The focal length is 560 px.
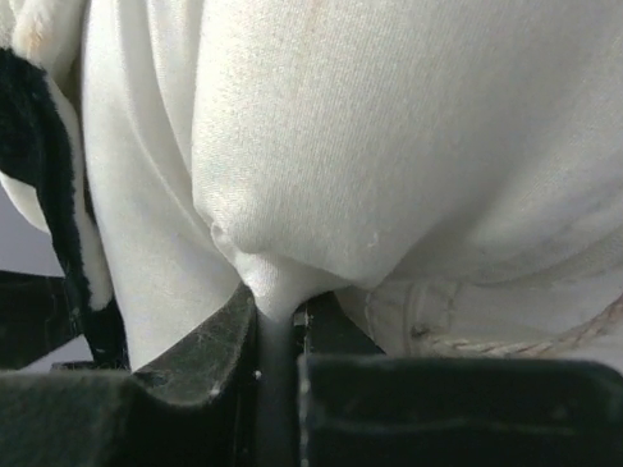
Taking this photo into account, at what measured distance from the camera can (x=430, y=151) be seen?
102mm

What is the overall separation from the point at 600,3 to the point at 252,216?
0.244ft

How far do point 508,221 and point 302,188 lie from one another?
4.1cm

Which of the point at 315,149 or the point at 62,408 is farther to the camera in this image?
the point at 315,149

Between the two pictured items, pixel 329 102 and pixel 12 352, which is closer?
pixel 329 102

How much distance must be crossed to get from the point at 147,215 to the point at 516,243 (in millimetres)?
97

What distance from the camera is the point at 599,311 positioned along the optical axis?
130 mm

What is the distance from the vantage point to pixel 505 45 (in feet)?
0.307

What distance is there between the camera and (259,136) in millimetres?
108

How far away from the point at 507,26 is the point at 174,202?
0.091 metres

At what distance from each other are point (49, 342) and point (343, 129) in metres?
0.220

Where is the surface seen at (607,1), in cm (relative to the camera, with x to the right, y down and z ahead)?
(5.1, -4.0, 9.3)

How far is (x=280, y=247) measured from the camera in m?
0.115

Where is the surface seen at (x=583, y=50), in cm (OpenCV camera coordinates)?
(4.9, -3.3, 9.7)

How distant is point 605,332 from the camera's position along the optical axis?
13.1 cm

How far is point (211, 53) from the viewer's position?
0.111 metres

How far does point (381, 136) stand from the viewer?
0.101 meters

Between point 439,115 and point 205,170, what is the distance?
5.0cm

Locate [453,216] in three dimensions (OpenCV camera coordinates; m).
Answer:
(0.028, -0.003, 0.111)

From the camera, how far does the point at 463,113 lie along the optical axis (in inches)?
3.88

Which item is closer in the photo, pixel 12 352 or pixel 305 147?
pixel 305 147

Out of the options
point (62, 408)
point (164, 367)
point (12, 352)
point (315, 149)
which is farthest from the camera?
point (12, 352)

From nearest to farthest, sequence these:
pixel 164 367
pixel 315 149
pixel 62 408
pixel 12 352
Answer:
pixel 62 408
pixel 164 367
pixel 315 149
pixel 12 352
